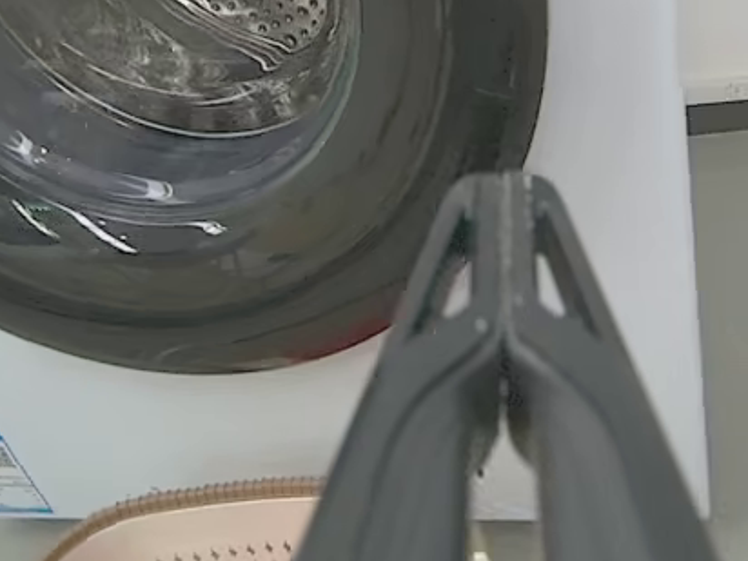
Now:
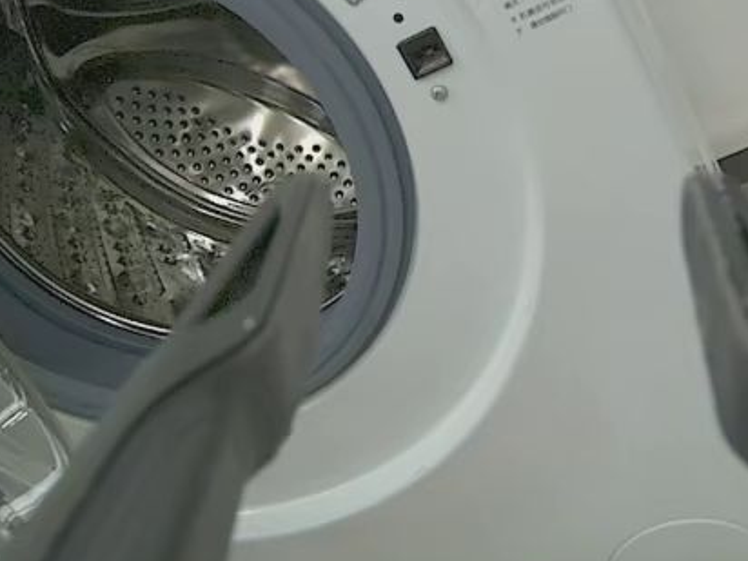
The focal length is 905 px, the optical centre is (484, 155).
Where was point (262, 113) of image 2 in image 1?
out of view
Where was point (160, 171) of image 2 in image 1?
out of view
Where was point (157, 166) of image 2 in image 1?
out of view
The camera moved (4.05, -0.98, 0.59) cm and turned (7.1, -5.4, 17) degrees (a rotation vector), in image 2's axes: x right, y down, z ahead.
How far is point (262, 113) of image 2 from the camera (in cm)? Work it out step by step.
Same point in image 1: out of view, so can't triangulate
Depth by eye ≈ 89.9 cm
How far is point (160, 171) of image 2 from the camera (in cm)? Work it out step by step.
Same point in image 1: out of view, so can't triangulate
Depth by eye ≈ 93.8 cm
